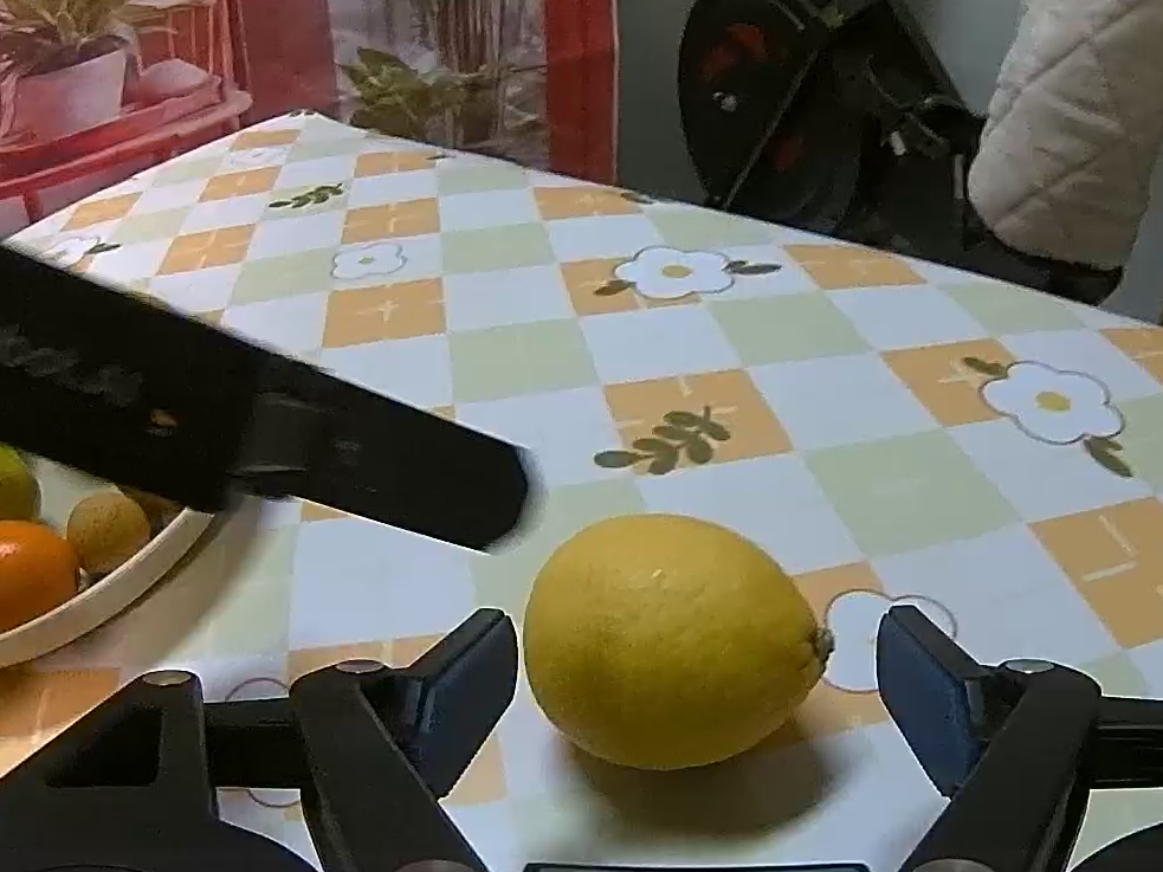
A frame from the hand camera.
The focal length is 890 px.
> When the wrist drifts right in the image from above the orange at <10, 570>, is it going away from or toward the lemon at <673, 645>? Format: JSON
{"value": "toward"}
> Exchanging the lemon with the orange at <10, 570>, does the lemon travel toward the image's left or right side? Format: JSON
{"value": "left"}
